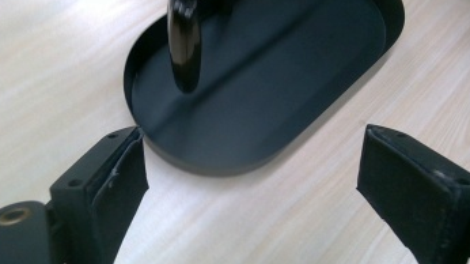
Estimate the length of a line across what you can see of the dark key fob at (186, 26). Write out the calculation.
Physical span ≈ 1.9 cm
Endpoints: (167, 26), (199, 26)
Span in the image = 199 - 167 = 32 px
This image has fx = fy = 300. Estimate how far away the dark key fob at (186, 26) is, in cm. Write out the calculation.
Depth = focal length × physical span / span in the image = 300 × 1.9 / 32 = 17.8 cm
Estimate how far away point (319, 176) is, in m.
0.242
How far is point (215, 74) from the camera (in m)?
0.270
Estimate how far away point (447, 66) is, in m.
0.302
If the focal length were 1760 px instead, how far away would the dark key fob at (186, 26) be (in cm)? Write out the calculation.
Depth = focal length × physical span / span in the image = 1760 × 1.9 / 32 = 104.5 cm
